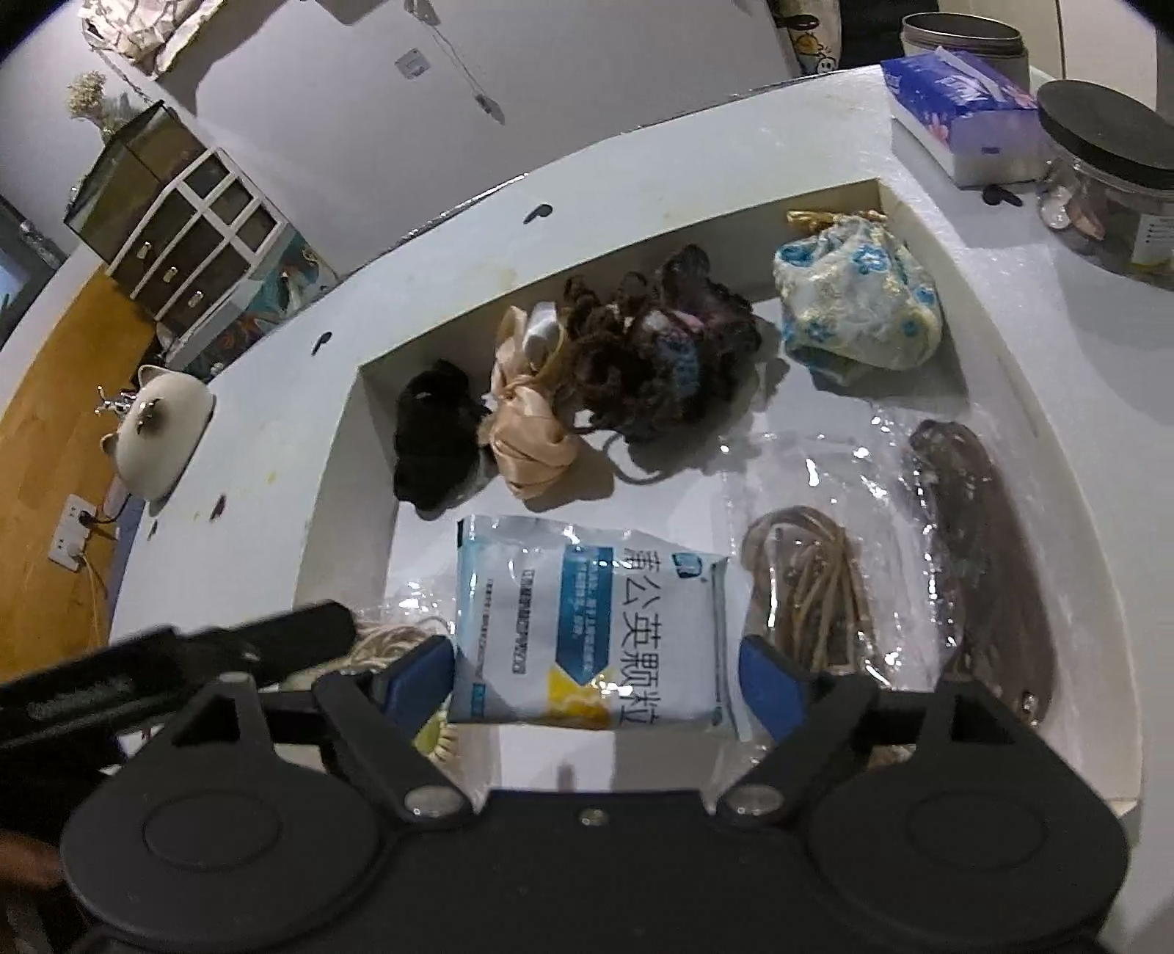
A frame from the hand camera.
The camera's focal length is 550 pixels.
the tissue pack is the destination; in depth from the camera, the white ceramic pig goes closer
In this photo, the way the floral pouch must go, left or right, to reach the beige satin scrunchie near (524,412) is left.
To reach the white recessed tray near (345,448), the white ceramic pig would have to move horizontally in the image, toward the right.
For the dark curly hairpiece to get to the white ceramic pig, it must be dragged across the image to the left.
The way the beige satin scrunchie near (524,412) must go, vertically in the frame, to land at the blue-white sachet is down.
The side of the image the blue-white sachet must move toward to reach the white recessed tray near (345,448) is the left.
